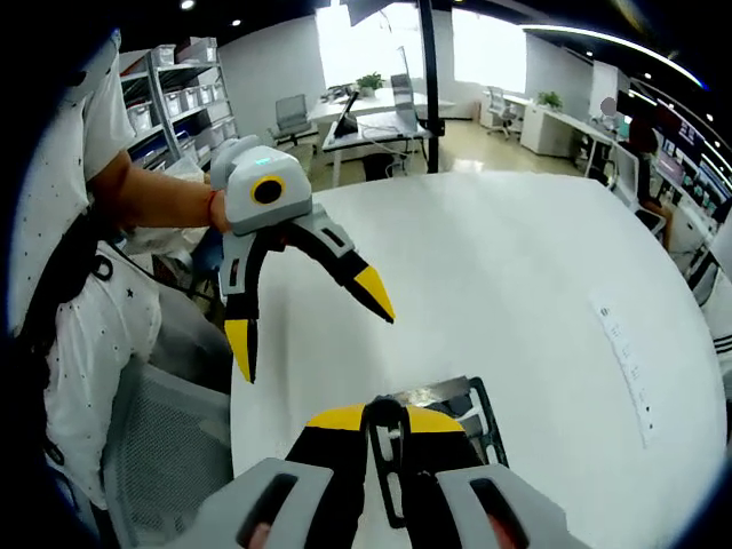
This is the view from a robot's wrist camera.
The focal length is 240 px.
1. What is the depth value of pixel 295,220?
about 21.1 cm
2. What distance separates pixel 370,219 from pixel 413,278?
about 17.6 cm
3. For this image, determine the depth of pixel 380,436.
about 22.9 cm
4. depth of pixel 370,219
about 46.9 cm
